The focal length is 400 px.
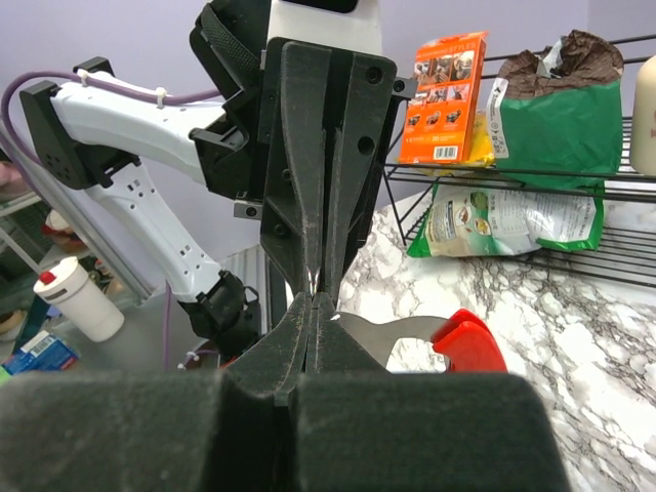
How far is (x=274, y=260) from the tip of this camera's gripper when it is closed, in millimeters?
60

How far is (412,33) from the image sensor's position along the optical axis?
70.8 centimetres

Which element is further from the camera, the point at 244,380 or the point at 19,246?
the point at 19,246

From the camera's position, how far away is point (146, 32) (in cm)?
64.7

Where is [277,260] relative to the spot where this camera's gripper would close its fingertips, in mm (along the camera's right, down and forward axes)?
(-20, -13, 50)

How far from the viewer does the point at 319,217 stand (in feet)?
0.55

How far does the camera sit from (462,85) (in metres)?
0.55

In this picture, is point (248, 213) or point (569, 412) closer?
point (248, 213)

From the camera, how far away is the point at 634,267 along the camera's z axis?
524mm

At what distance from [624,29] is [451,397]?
2.893ft

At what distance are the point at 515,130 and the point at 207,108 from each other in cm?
34.2

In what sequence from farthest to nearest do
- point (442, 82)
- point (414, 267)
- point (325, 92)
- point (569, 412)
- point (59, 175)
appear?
point (414, 267) → point (442, 82) → point (59, 175) → point (569, 412) → point (325, 92)

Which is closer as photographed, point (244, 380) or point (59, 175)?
point (244, 380)

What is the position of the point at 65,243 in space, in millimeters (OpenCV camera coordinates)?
(-1492, -27, 2238)

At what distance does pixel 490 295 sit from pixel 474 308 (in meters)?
0.03

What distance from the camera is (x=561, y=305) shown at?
52.1 cm

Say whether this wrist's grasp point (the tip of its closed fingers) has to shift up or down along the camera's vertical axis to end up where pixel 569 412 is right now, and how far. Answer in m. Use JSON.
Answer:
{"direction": "down", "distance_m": 0.153}

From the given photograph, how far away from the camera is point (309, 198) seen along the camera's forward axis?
17.0 cm

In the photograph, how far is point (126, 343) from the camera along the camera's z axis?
79.0cm

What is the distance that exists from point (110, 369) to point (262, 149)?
2.314 feet

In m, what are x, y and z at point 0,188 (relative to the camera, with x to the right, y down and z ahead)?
(-1.702, -0.310, 2.049)

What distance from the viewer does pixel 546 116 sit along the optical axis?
0.43 m

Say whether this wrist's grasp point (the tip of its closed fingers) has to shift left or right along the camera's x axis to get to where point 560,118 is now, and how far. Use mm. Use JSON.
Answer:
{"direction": "right", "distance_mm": 254}

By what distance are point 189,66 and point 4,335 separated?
2.30 meters

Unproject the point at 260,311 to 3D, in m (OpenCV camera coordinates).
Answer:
(-0.126, 0.114, 0.729)

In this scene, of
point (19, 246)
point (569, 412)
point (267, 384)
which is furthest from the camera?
point (19, 246)

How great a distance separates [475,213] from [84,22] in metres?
0.67
